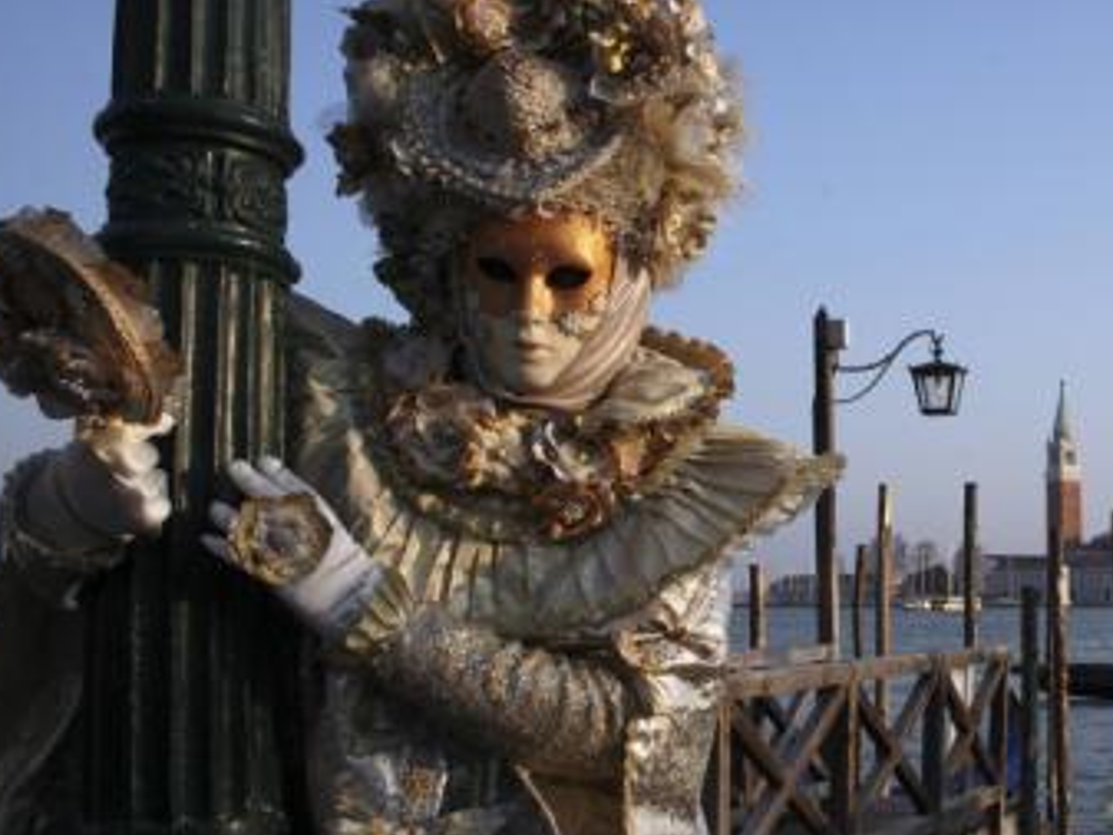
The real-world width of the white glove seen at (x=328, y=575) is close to 0.11 m.
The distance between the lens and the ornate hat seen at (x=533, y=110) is 2.92 m.
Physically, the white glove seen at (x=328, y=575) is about 0.22 m in length.
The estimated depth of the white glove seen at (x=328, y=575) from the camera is 2.71 m.
